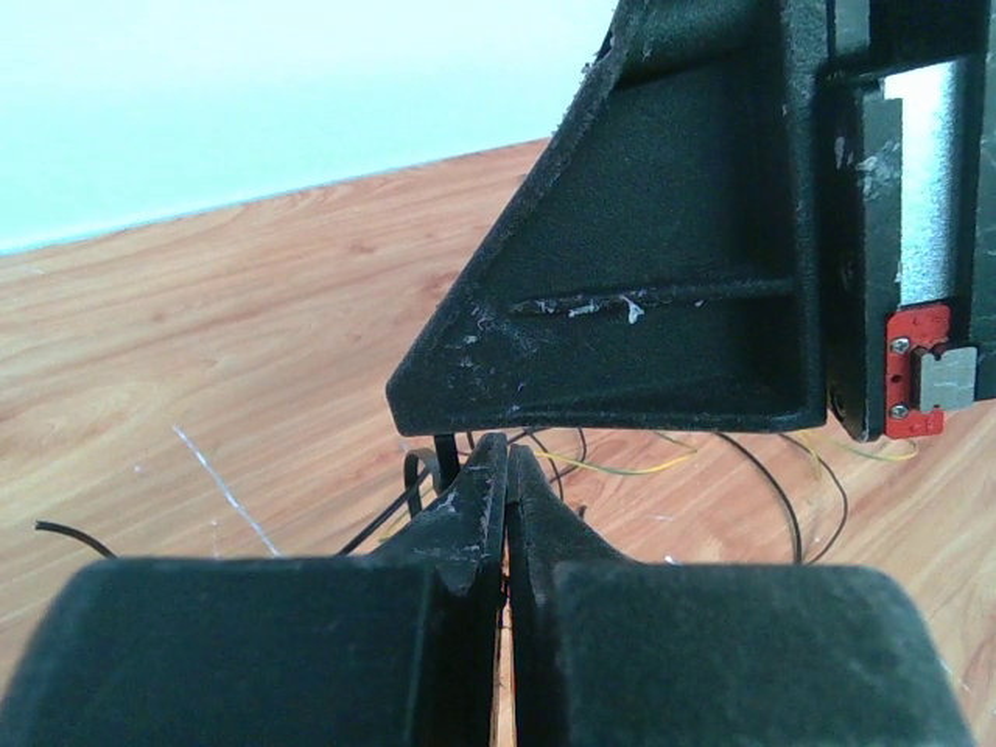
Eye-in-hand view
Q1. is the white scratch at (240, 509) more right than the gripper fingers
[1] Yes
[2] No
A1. 2

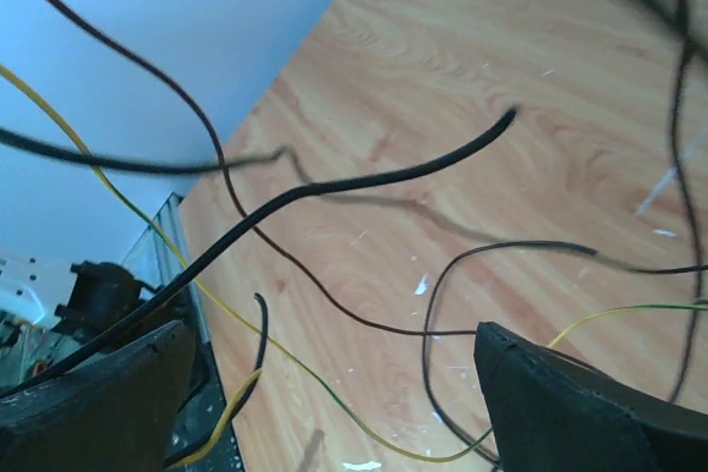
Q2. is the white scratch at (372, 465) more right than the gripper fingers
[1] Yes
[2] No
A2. 1

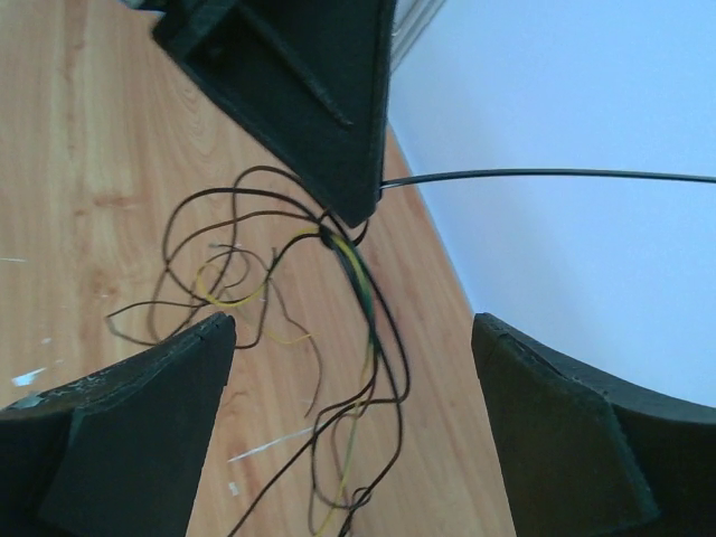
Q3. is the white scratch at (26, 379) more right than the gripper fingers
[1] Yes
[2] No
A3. 2

